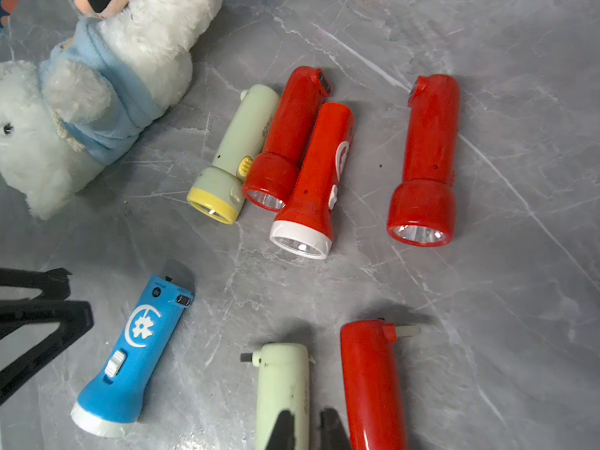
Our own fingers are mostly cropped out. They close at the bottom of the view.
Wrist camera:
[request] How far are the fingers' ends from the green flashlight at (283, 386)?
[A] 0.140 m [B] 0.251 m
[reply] [A]
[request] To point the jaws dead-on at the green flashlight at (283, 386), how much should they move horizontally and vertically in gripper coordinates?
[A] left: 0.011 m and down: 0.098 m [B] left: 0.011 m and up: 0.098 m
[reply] [A]
